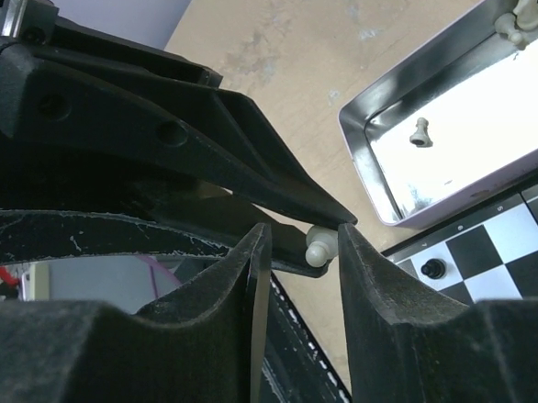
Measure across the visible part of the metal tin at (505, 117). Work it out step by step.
Real size: about 12.1 cm
Opposite edges: (455, 22), (533, 169)
Size in the image = sqrt((533 - 455)^2 + (169 - 22)^2) = 166 px
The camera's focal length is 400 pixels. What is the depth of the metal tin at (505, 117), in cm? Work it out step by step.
Distance from the camera = focal length * real size / size in the image = 400 * 12.1 / 166 = 29.2 cm
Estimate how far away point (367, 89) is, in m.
0.334
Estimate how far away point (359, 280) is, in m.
0.091
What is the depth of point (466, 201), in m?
0.290
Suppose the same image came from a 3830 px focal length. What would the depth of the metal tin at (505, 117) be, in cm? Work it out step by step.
Distance from the camera = focal length * real size / size in the image = 3830 * 12.1 / 166 = 279.2 cm
